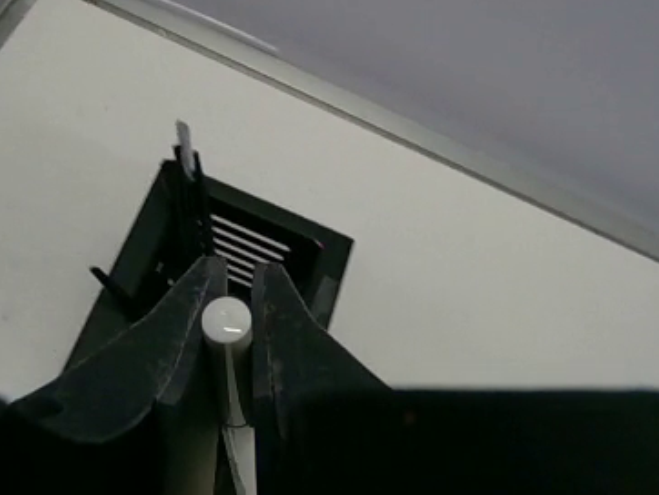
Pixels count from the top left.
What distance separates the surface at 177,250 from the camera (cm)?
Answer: 35.1
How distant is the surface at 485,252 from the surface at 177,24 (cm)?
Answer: 30.1
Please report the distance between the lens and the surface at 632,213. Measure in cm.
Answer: 62.1
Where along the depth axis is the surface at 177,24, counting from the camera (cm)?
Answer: 55.4
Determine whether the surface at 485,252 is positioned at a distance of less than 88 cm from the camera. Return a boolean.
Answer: true
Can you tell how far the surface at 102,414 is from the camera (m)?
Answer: 0.072
